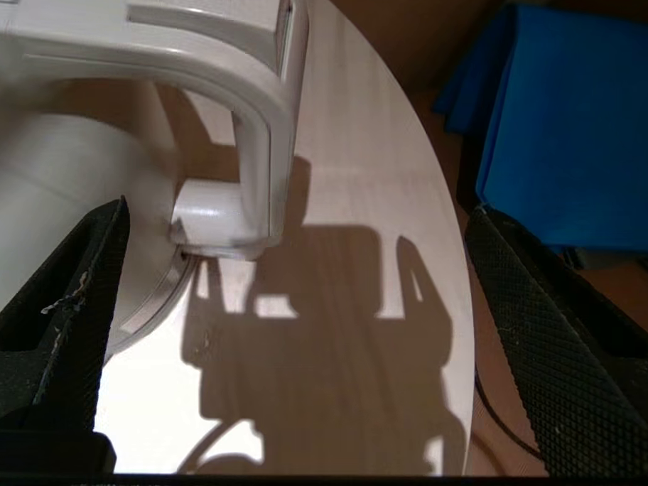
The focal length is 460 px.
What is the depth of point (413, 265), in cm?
23.3
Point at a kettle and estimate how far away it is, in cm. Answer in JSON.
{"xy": [35, 26], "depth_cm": 7.0}
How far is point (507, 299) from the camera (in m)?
0.097
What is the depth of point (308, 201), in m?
0.243
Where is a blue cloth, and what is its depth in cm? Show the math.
Pixel: (585, 92)
Opposite edges: (562, 246), (597, 16)
Span in pixels = sqrt((597 - 562)^2 + (246 - 16)^2) = 233 px
True span ≈ 24.0 cm
Depth = focal length * true span / span in pixels = 460 * 24.0 / 233 = 47.4 cm
